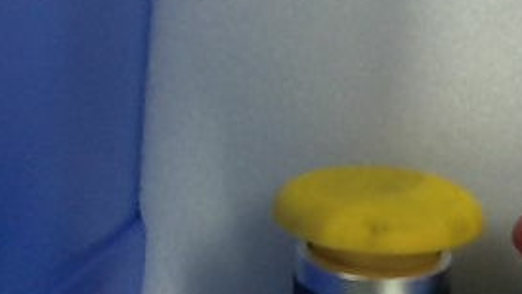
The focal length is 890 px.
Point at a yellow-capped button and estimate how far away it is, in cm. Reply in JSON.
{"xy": [369, 218], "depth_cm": 16.1}
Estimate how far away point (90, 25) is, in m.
0.150
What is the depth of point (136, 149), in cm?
18.3
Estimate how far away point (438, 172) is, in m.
0.183
